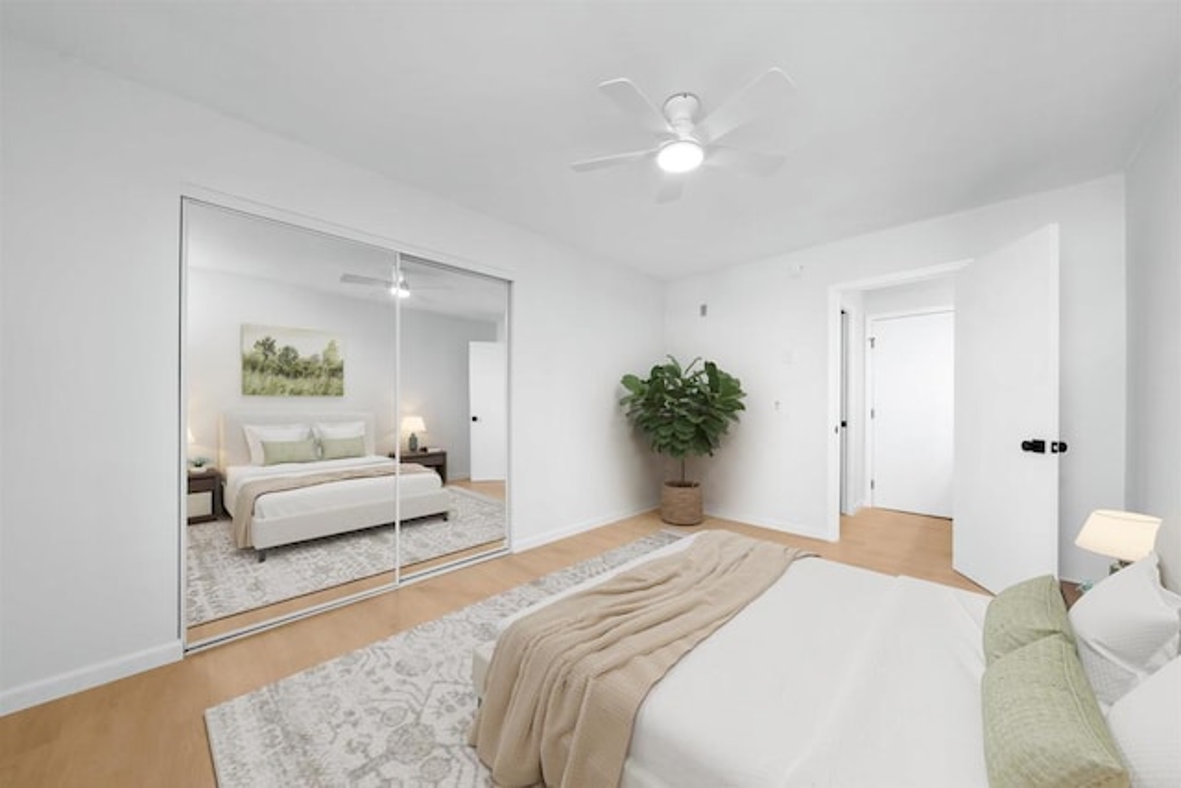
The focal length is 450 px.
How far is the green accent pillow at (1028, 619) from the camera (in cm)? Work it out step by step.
Opposite edges: (982, 628), (1067, 608)
Actual size: about 25.1 cm
Size in pixels = sqrt((1067 - 982)^2 + (628 - 608)^2) = 87 px
Depth = focal length * actual size / size in pixels = 450 * 25.1 / 87 = 129.8 cm
